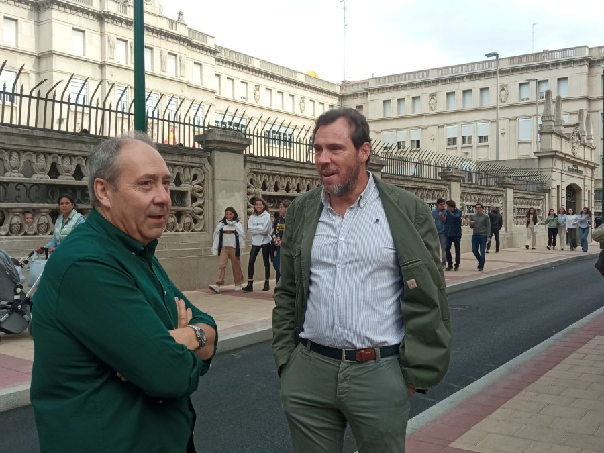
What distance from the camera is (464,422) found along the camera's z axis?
4.64 metres

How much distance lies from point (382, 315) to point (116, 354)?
1.20 meters

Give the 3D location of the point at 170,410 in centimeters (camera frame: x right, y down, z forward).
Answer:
(-40, 56, 187)

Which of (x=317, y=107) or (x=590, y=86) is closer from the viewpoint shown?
(x=590, y=86)

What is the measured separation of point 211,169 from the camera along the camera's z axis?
514 inches

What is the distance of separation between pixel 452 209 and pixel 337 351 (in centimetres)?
1524

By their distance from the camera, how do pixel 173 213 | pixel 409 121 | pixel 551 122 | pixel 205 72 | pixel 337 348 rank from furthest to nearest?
pixel 409 121
pixel 205 72
pixel 551 122
pixel 173 213
pixel 337 348

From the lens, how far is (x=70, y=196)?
10.2 m

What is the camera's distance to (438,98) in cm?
6645

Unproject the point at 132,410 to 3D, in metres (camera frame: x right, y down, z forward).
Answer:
(-0.48, 0.52, 1.75)

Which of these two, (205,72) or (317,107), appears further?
(317,107)

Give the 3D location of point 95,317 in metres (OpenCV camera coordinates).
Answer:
(-0.56, 0.25, 1.67)

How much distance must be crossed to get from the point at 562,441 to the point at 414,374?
234cm

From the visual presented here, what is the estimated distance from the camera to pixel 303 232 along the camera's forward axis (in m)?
2.77

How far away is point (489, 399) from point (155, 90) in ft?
151

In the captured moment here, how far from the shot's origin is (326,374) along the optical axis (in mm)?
2533

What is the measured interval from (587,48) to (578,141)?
2598cm

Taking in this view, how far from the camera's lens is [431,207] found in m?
21.4

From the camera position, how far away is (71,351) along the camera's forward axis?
67.1 inches

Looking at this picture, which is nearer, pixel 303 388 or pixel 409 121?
pixel 303 388

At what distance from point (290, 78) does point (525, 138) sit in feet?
82.8

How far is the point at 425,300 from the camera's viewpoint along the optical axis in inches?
97.8

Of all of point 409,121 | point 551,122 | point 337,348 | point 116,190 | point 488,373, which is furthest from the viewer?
point 409,121
